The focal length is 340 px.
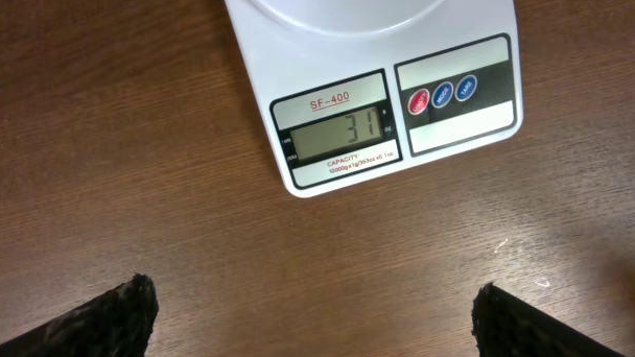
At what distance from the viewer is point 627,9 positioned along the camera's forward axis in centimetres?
21.0

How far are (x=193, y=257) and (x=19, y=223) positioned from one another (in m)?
0.114

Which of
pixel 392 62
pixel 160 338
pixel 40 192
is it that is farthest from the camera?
pixel 160 338

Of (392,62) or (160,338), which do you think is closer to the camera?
(392,62)

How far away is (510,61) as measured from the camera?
19.3cm

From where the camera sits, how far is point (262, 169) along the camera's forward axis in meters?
0.221

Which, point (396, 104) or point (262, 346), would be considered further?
point (262, 346)

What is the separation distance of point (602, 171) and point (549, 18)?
4.33 inches

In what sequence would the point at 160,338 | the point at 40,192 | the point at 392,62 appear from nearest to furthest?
the point at 392,62
the point at 40,192
the point at 160,338

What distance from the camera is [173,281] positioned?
23.3cm

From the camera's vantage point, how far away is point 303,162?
20.3 centimetres

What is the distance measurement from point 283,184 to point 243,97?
0.197 ft

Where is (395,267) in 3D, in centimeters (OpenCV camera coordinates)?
(5.5, 6.3, 23.6)

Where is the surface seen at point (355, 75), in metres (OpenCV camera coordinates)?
(0.021, -0.058, 0.191)

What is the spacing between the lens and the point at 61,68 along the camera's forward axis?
205 mm

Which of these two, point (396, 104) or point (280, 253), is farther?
point (280, 253)

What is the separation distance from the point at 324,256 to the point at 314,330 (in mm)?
58

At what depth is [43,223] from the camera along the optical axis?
0.728 ft

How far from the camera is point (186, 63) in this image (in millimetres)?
207

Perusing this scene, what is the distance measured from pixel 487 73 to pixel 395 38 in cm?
5.9

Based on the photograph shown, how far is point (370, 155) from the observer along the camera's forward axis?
0.205 meters

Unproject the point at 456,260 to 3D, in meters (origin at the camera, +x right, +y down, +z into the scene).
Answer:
(0.099, 0.058, 0.237)

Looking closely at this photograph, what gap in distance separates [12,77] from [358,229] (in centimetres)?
23.4
